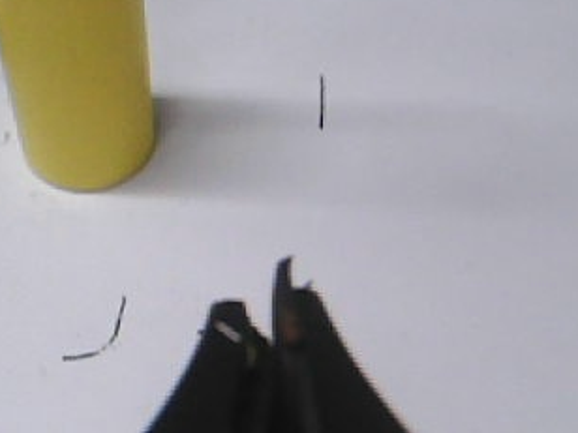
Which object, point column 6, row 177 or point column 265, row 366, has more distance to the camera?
point column 6, row 177

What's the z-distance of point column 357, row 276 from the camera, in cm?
41.1

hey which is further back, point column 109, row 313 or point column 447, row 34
point column 447, row 34

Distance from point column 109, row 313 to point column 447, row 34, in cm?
24.3

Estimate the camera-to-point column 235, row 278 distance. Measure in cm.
40.6

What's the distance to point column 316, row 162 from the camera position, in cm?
44.7

